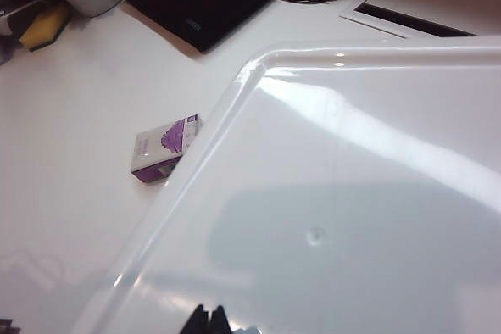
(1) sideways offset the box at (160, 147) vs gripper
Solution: left: 8.4 cm
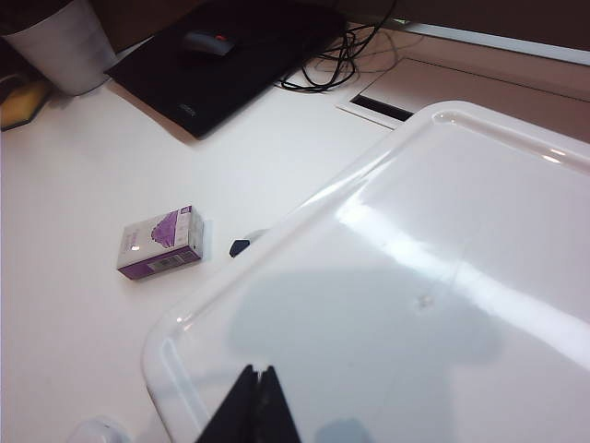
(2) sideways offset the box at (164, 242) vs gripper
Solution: left: 12.2 cm
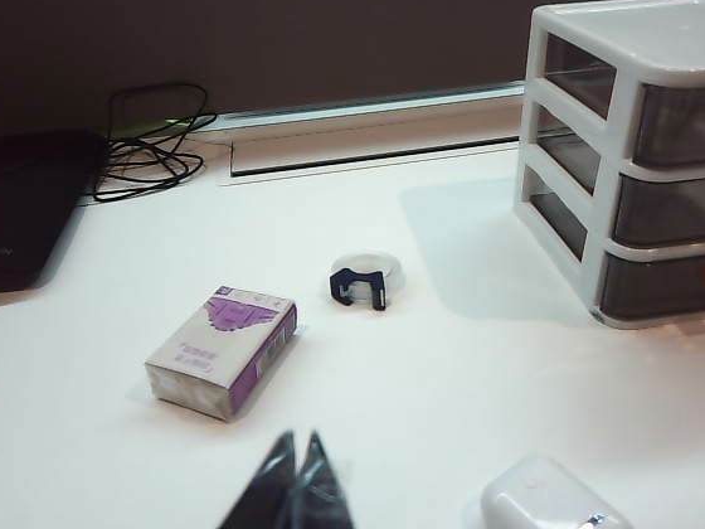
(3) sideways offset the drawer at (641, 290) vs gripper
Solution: right: 17.0 cm
